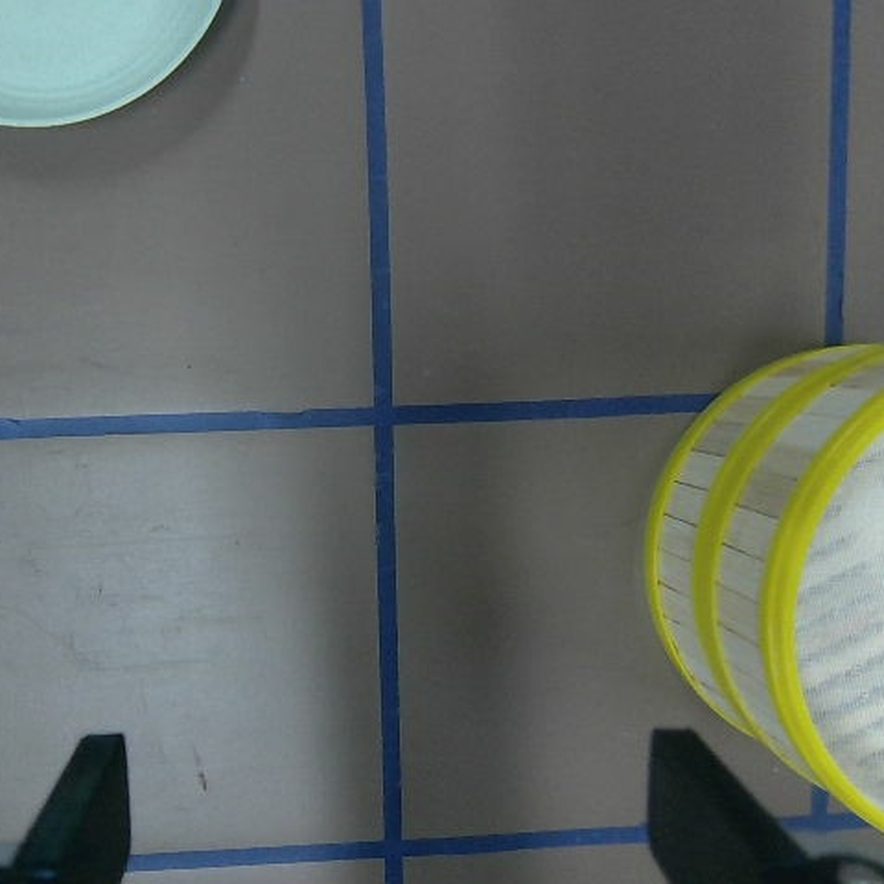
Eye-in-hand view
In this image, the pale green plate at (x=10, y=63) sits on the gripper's left.
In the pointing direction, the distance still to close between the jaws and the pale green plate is 0.28 meters.
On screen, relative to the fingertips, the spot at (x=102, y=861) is lower.
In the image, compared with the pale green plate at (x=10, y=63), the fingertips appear lower.
